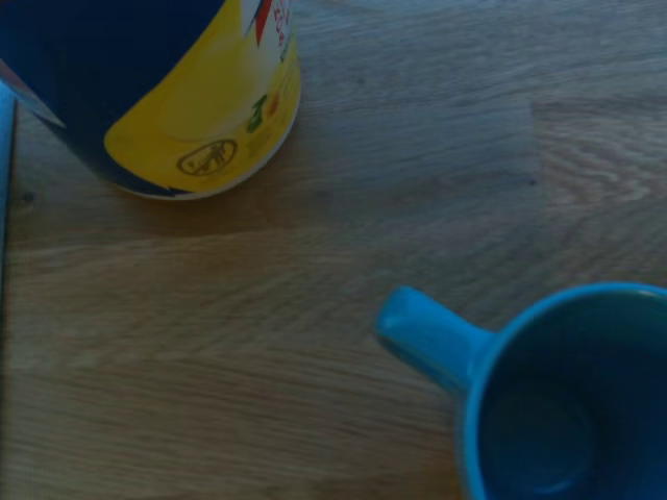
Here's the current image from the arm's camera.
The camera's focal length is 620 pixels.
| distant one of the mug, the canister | the mug |
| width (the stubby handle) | 0.019 metres |
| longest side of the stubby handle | 0.029 metres |
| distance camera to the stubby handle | 0.167 metres |
